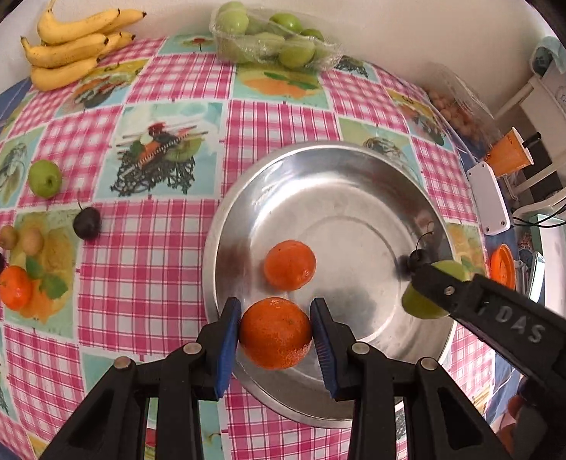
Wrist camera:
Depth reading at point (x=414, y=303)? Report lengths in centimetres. 13.4 cm
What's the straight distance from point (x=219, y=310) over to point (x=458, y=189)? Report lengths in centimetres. 36.6 cm
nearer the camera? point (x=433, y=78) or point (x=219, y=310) point (x=219, y=310)
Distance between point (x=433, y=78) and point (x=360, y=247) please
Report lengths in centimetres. 46.0 cm
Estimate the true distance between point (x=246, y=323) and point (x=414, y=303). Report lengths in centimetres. 11.0 cm
